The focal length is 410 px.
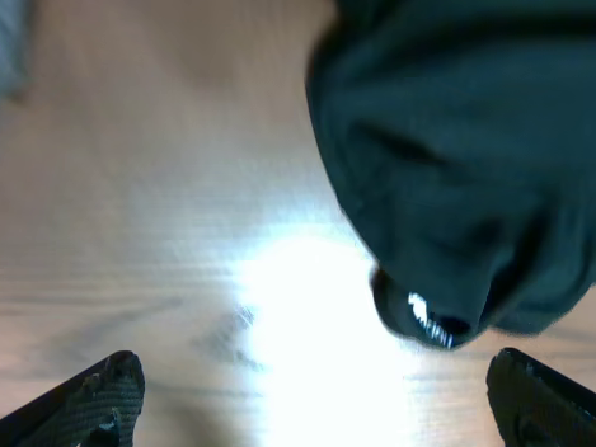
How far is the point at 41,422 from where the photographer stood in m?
0.064

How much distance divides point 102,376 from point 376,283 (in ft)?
0.624

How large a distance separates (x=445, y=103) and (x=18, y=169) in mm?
222

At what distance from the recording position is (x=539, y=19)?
20.5cm

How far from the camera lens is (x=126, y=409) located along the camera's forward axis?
0.294ft

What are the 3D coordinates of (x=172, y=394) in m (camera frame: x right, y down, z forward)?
(-0.080, 0.109, 0.266)

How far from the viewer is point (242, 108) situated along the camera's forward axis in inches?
8.30

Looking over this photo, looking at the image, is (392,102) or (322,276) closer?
(392,102)

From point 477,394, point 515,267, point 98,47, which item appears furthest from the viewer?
point 477,394

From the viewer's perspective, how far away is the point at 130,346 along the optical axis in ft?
0.827

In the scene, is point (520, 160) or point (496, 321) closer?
point (520, 160)

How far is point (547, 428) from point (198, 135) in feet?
0.622

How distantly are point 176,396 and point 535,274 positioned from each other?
238mm

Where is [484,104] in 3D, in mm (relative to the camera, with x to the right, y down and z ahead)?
(100, -64, 217)

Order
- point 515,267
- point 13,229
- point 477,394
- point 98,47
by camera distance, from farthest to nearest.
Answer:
point 477,394
point 515,267
point 13,229
point 98,47

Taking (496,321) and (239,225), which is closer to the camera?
(239,225)

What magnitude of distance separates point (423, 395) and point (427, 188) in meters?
0.150

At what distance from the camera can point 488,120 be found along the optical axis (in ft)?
0.721

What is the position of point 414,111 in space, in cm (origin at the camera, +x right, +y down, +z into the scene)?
(6.2, -5.9, 21.5)

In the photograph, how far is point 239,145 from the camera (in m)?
0.217

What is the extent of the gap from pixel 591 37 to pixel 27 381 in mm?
376

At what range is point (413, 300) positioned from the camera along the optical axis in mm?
247

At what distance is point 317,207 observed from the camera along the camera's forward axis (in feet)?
0.758
